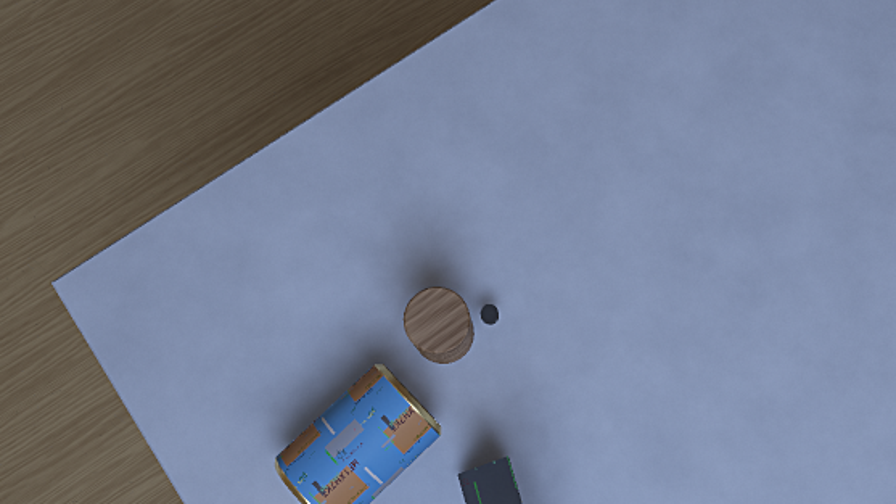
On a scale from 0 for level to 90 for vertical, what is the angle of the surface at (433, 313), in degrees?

0

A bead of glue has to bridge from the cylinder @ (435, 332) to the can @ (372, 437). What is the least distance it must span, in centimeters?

2.7

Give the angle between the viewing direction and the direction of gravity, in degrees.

11

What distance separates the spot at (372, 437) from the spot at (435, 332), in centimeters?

8.9

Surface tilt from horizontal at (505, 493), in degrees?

70

